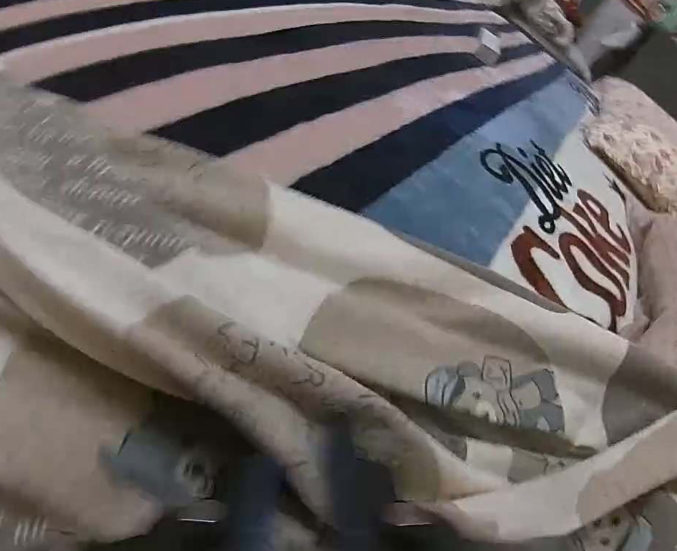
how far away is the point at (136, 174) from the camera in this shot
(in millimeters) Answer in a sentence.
The point at (136, 174) has a depth from the camera of 147 mm.
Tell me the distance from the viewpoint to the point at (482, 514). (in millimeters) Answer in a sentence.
The z-distance from the camera to the point at (482, 514) is 121 mm.
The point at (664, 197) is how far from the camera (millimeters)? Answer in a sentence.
The point at (664, 197) has a depth from the camera of 477 mm.
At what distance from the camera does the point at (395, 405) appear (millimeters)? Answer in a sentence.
In camera coordinates, the point at (395, 405) has a depth of 145 mm.
